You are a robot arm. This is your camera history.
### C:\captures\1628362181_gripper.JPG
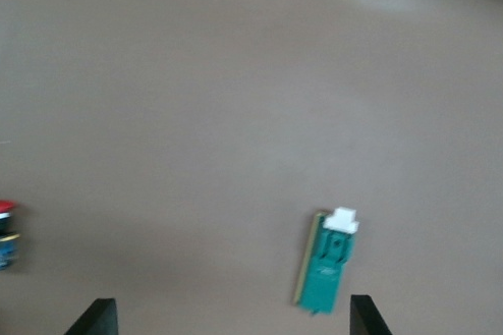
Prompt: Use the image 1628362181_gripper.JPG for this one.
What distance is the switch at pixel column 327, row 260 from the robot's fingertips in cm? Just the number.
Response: 34.1

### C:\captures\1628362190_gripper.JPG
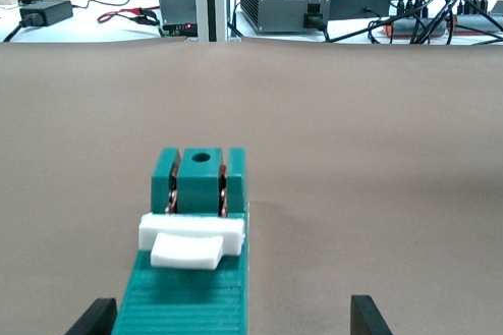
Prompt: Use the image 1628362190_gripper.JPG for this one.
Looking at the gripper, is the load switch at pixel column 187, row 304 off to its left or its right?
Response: left

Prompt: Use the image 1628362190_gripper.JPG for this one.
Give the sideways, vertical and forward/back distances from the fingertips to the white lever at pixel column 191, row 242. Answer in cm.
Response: left 1.4 / up 3.4 / back 2.4

